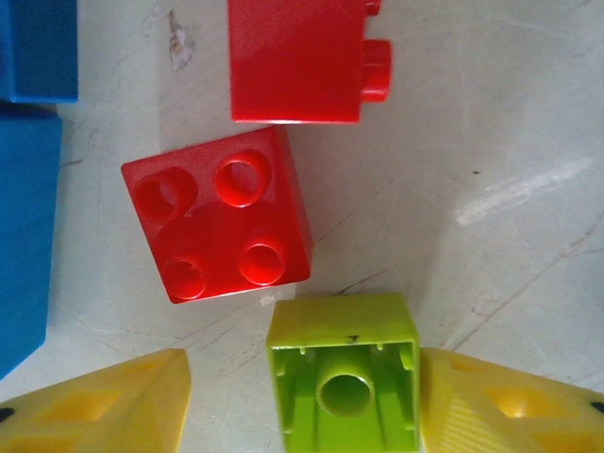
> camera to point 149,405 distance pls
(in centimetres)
Seen from the camera, point 149,405 lies at a depth of 7.0 cm.
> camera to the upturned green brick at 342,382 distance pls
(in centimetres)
Seen from the camera, the upturned green brick at 342,382 lies at a depth of 8.7 cm.
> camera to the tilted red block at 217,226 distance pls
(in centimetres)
Seen from the camera, the tilted red block at 217,226 lies at a depth of 7.1 cm.
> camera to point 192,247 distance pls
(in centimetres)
Seen from the camera, point 192,247 lies at a depth of 7.3 cm.
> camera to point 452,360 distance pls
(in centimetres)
Seen from the camera, point 452,360 lies at a depth of 8.1 cm.
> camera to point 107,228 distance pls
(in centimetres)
Seen from the camera, point 107,228 lies at a depth of 9.7 cm.
